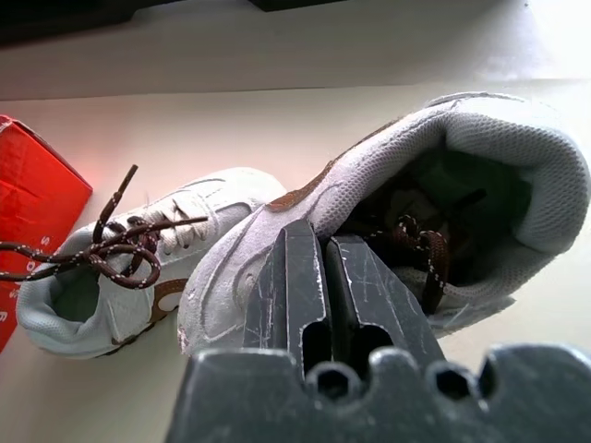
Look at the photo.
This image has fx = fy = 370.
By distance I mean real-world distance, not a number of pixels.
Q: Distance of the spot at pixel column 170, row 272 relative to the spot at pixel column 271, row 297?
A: 14.0 cm.
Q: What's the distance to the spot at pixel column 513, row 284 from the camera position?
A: 9.9 cm.
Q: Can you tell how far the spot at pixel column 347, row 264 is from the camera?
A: 7.8 cm.
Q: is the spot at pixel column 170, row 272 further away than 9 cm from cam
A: Yes.
